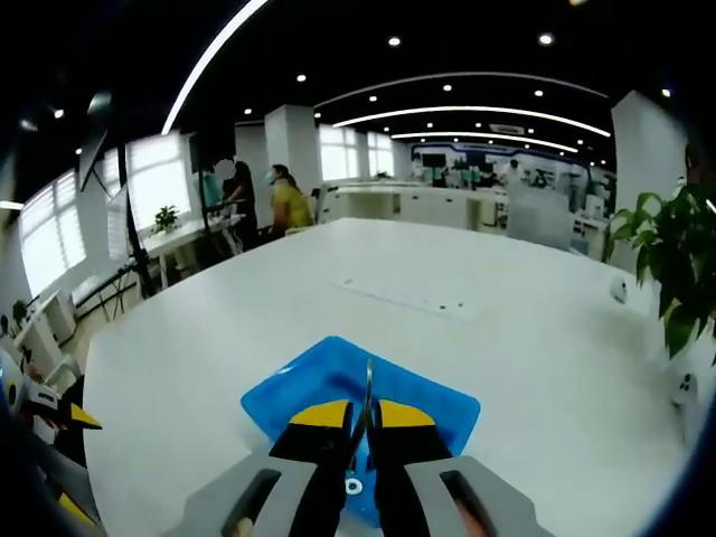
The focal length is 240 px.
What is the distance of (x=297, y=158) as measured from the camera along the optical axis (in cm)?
342.0

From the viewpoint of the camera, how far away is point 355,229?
0.889 metres

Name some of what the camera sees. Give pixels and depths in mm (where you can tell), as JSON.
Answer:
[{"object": "tweezers", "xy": [369, 387]}, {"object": "container", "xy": [326, 387], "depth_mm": 242}]

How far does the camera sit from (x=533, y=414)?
0.174m

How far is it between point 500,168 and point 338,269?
519.2cm

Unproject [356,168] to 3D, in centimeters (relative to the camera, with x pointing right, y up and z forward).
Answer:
(-11.8, 282.2, 520.2)

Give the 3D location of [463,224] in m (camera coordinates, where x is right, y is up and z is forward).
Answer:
(1.036, 0.621, 2.180)

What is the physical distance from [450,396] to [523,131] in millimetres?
5439

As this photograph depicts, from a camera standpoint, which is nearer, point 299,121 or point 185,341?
point 185,341

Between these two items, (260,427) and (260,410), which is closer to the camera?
(260,427)

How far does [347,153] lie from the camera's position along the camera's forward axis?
16.223 feet

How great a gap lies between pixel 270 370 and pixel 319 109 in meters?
4.991

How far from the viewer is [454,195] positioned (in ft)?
7.007

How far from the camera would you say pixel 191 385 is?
0.777 ft

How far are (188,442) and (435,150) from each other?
6.033m

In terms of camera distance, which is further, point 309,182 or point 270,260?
point 309,182

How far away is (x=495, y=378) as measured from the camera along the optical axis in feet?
0.757

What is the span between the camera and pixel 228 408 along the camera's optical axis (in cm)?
21.2
